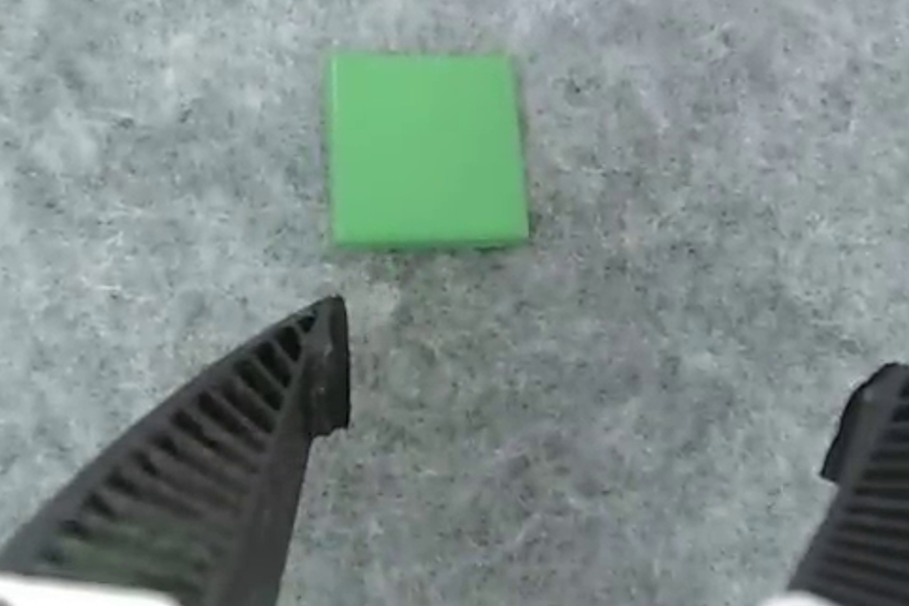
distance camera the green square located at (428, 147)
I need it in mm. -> 158 mm
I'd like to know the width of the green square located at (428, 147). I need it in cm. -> 3.7 cm
